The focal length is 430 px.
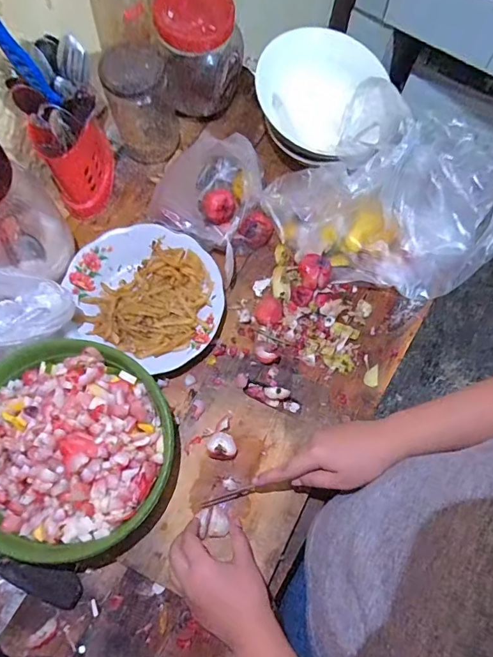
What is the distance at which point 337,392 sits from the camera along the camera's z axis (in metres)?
0.571

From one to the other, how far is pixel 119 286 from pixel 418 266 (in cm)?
41.1

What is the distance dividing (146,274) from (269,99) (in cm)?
30.8

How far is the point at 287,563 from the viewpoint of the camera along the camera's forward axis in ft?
1.587

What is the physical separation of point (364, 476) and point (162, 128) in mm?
601

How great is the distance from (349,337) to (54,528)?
43.3 centimetres

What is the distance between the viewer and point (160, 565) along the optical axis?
47.2 cm

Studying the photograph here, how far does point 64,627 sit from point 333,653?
1.063ft

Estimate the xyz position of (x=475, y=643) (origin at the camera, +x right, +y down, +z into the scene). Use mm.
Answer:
(106, 145, 183)

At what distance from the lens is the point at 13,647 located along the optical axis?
0.455m

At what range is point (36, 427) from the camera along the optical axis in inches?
18.07

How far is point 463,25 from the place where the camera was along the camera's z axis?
3.907 feet

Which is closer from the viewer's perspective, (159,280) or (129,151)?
(159,280)

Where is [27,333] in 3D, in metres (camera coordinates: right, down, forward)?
(-0.253, 0.009, 0.502)

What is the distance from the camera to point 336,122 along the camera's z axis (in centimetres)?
68.2

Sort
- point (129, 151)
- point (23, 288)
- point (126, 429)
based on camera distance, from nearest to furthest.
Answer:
point (126, 429) < point (23, 288) < point (129, 151)

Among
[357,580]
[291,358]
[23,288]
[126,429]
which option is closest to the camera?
[357,580]

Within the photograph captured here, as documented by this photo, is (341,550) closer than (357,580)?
No

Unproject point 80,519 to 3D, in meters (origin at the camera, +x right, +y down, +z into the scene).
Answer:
(-0.182, 0.210, 0.449)

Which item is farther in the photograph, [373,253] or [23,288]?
[373,253]

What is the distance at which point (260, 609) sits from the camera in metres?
0.389

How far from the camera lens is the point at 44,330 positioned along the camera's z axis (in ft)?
1.669

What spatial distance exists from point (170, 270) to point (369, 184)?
0.877 feet
